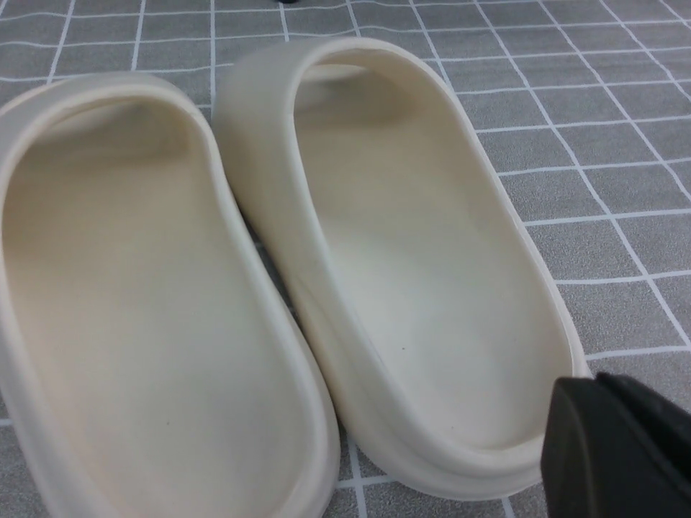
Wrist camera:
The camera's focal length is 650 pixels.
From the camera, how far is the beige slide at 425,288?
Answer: 0.270 m
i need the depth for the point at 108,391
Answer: 0.228 m
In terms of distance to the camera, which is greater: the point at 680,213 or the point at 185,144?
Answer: The point at 680,213
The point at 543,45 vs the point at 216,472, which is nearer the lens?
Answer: The point at 216,472
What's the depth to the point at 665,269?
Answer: 0.309 m
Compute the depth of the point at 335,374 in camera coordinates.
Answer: 0.224 m
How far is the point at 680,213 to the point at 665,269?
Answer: 0.047 m
